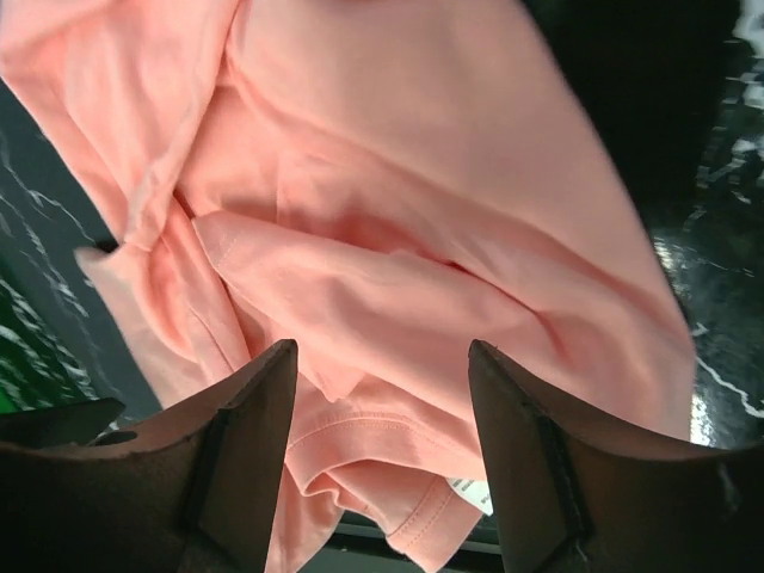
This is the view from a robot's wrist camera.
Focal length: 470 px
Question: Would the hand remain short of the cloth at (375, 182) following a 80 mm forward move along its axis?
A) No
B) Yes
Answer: A

